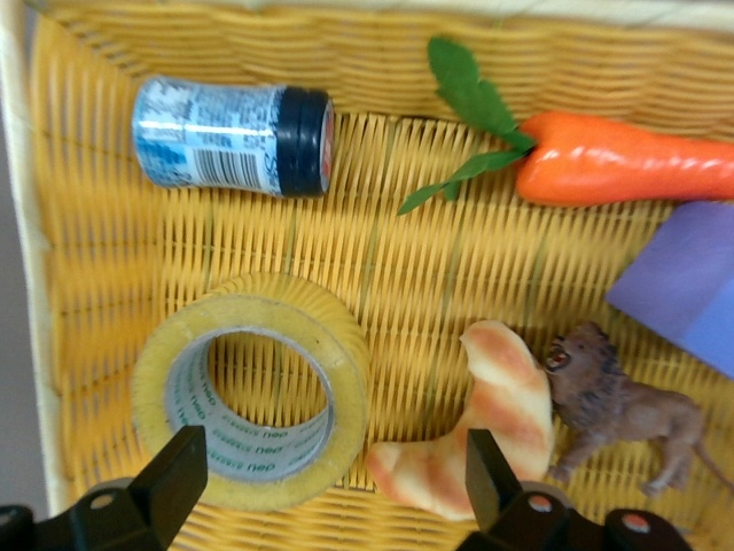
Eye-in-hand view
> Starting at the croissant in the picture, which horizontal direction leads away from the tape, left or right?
Right
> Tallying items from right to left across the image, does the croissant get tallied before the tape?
Yes
